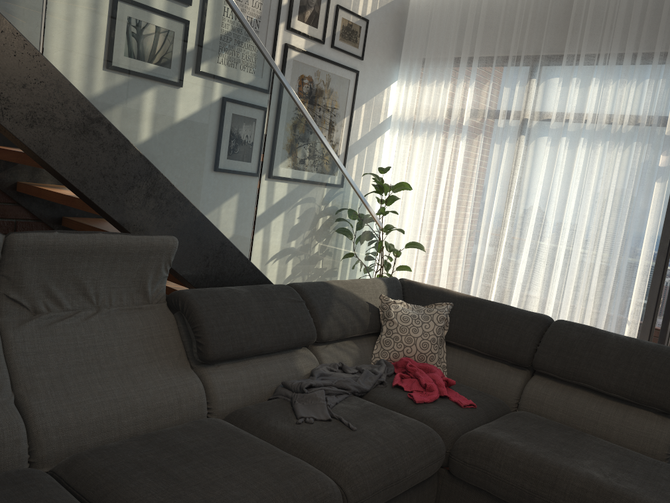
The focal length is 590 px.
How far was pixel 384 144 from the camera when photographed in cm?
545

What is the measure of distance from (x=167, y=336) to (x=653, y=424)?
2.02 m

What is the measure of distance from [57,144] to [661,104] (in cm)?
370

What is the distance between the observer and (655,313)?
13.7 feet

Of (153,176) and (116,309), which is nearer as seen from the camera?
(116,309)

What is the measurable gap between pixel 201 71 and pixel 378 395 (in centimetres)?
158

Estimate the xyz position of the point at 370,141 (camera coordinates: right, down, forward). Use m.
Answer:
(0.32, -0.99, 5.28)

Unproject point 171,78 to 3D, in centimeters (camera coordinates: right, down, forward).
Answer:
(-66, -70, 237)

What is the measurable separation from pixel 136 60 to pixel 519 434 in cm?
207

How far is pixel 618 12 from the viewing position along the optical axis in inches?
166

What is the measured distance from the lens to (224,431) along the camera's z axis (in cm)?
198

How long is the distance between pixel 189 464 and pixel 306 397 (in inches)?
25.0

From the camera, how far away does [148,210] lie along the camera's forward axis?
2.35 metres

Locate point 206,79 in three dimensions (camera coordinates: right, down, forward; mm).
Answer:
(-544, -730, 2497)

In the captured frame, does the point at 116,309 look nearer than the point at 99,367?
No

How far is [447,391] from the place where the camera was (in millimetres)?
2687

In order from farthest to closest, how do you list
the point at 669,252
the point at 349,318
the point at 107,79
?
the point at 669,252 → the point at 349,318 → the point at 107,79

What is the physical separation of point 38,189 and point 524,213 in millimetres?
3416

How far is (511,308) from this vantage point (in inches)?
121

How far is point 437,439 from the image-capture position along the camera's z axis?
2.23 m

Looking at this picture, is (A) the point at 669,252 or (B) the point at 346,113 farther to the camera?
(B) the point at 346,113

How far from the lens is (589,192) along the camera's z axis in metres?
4.26

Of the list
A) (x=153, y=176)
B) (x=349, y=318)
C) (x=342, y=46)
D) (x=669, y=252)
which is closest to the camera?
(x=153, y=176)
